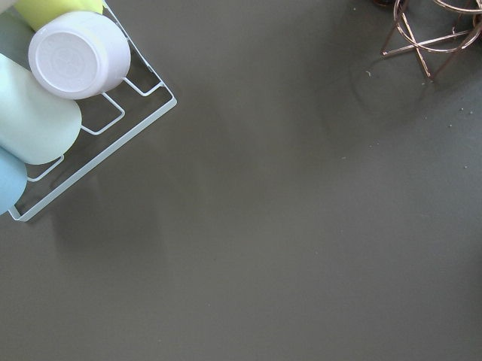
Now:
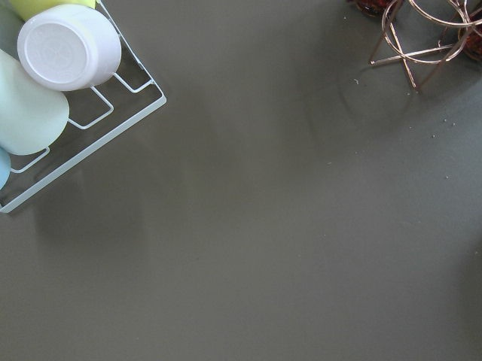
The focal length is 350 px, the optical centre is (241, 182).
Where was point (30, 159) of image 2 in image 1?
[45, 168]
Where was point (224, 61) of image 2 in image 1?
[232, 59]
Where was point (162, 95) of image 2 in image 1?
[172, 97]
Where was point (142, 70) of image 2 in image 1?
[152, 73]
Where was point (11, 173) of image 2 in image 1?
[28, 182]
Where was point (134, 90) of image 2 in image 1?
[144, 93]
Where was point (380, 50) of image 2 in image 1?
[392, 39]
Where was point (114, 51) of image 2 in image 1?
[124, 56]
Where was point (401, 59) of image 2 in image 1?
[414, 48]
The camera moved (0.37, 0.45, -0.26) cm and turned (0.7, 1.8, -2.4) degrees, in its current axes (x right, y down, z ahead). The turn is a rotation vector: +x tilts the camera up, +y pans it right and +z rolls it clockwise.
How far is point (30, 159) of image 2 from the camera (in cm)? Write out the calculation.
Match in image 1: (45, 168)
Lens distortion: small
With the camera's turn undone = (45, 168) rotated by (-0.7, -1.8, 2.4) degrees = (31, 163)
Parallax in y = 163 − 159 = 4 px, too small to triangulate
Depth by eye ≈ 40.9 cm
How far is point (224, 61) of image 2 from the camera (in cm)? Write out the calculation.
Match in image 1: (232, 59)
Lens distortion: small
With the camera's turn undone = (232, 59) rotated by (-0.7, -1.8, 2.4) degrees = (226, 63)
Parallax in x = 226 − 224 = 2 px, too small to triangulate
Depth by eye ≈ 42.8 cm
